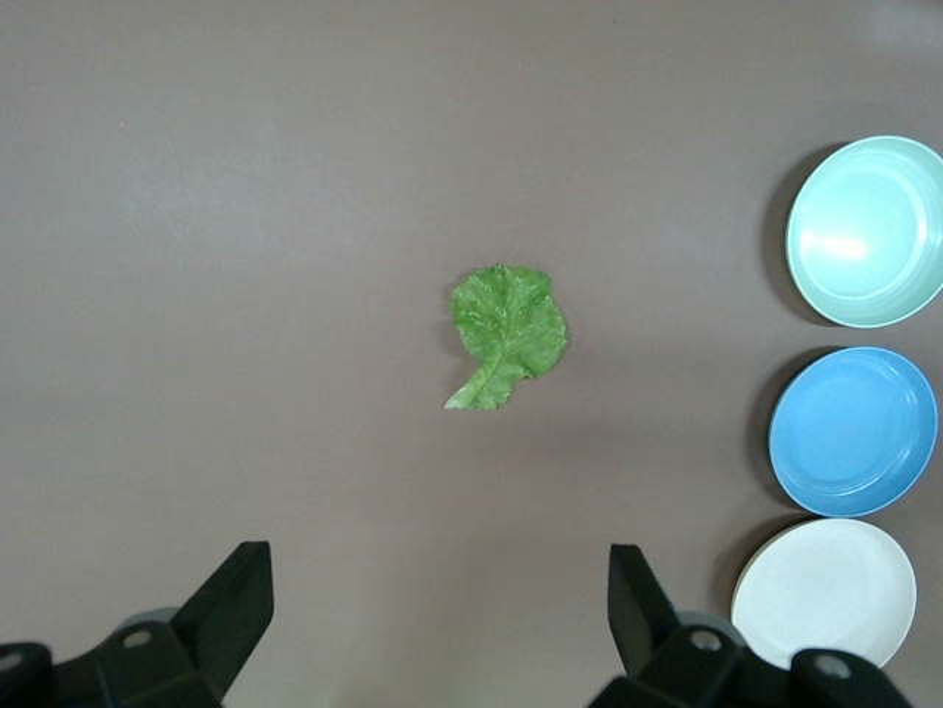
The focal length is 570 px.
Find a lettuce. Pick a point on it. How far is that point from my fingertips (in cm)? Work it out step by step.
Where the fingertips would meet: pixel (440, 576), depth ≈ 16.4 cm
Lettuce: pixel (506, 313), depth ≈ 58.4 cm
Ahead = object depth − fingertip depth = 58.4 − 16.4 = 42.0 cm
Right of the fingertips ≈ 4.1 cm
Down from the fingertips ≈ -11.0 cm
Total distance = √(ahead² + right² + down²) = √(42.0² + 4.1² + (-11.0)²) = 43.6 cm
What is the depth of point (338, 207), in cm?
57.2
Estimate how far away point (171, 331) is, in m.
0.577
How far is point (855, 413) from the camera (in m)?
0.648
